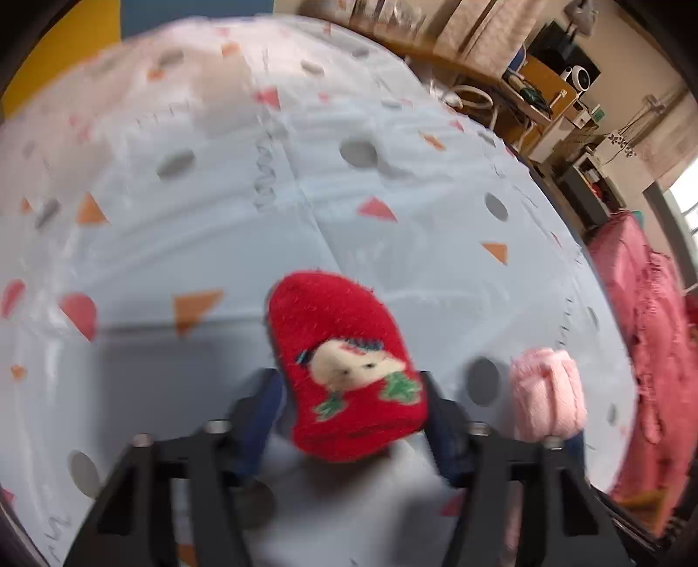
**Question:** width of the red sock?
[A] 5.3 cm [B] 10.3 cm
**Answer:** A

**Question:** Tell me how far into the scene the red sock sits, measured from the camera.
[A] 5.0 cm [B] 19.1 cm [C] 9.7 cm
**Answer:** C

